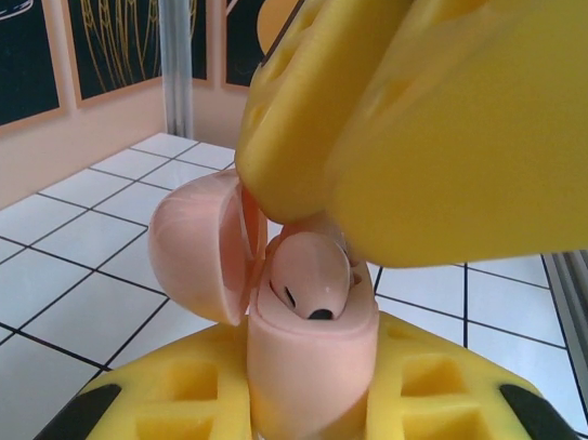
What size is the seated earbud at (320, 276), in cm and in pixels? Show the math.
Actual size: about 1.3 cm
Edges: (271, 276), (350, 276)
Size in pixels = 350 - 271 = 79 px
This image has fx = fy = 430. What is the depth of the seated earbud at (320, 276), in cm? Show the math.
Distance from the camera = focal length * actual size / size in pixels = 430 * 1.3 / 79 = 7.1 cm
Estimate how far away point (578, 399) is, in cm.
37.8
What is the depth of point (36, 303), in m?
0.43
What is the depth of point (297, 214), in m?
0.08
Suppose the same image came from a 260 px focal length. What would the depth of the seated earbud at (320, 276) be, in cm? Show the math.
Distance from the camera = focal length * actual size / size in pixels = 260 * 1.3 / 79 = 4.3 cm
